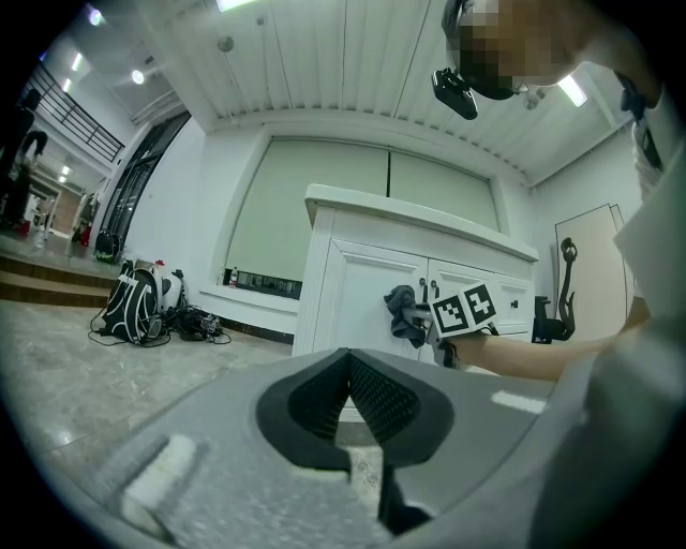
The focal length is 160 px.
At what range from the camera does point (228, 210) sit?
1497 mm

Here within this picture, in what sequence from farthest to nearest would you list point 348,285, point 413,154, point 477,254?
point 413,154, point 477,254, point 348,285

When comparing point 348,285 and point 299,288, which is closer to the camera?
point 348,285

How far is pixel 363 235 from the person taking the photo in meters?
0.416

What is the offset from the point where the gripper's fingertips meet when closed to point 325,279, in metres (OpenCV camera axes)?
(-0.054, -0.032, 0.278)

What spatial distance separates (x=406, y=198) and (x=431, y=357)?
5.854 ft

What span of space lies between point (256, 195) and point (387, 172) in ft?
5.268

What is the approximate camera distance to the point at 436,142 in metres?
1.635

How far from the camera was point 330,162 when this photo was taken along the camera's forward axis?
5.826 feet

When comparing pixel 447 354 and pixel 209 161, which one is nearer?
pixel 447 354

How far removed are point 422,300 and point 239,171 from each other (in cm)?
225.3

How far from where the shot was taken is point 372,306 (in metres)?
0.395

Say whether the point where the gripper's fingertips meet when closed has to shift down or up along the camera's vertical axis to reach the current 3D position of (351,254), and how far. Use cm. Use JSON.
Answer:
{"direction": "up", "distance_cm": 9.4}

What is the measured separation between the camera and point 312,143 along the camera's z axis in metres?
1.829

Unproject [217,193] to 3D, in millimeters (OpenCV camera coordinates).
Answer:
(-1482, -899, 1491)

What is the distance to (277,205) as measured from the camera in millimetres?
1669

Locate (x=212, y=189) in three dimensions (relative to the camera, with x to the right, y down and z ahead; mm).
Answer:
(-1571, -973, 1495)

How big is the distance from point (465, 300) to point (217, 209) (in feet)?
7.064

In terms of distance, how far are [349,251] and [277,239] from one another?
1425mm

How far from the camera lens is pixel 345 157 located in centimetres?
179.6

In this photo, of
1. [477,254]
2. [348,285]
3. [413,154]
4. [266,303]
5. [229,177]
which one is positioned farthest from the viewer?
[413,154]

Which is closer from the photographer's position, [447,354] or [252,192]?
[447,354]

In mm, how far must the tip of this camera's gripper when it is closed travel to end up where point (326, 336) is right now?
284

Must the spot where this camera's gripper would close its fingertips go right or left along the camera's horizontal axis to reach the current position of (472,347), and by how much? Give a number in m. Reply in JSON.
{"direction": "right", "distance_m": 0.193}

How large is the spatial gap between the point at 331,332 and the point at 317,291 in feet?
0.348

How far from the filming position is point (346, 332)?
1.240 feet

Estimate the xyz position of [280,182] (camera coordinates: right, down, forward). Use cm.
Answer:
(-76.4, -104.8, 171.8)
